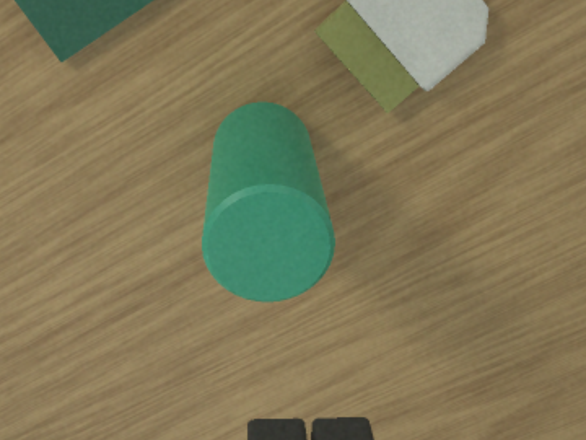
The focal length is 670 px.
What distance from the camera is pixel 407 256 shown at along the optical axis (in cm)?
23.1

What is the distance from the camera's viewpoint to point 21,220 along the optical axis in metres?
0.215

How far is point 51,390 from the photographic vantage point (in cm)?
24.6

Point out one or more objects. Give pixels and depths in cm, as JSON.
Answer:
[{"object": "cylinder", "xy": [266, 207], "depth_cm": 14.7}, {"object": "plug", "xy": [406, 20], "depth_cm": 18.8}]

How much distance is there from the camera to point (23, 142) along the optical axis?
0.669 ft

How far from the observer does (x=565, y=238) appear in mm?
231

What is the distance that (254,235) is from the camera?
150 mm
